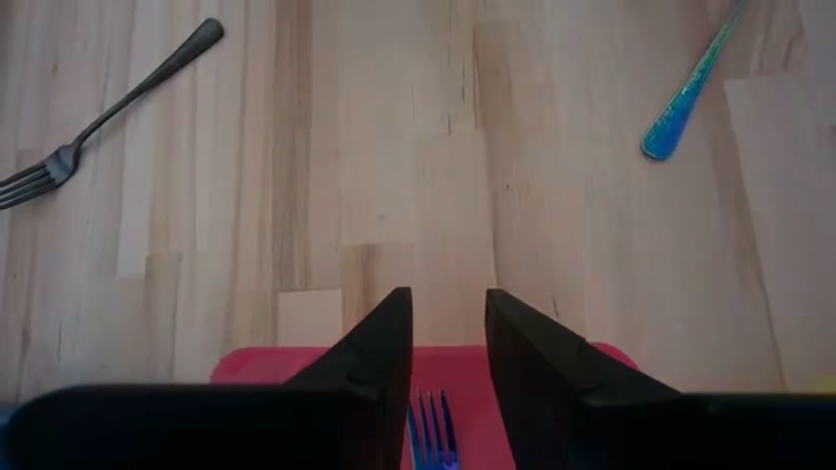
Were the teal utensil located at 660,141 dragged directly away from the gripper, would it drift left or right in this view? right
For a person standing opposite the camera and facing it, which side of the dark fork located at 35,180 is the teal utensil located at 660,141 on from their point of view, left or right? left
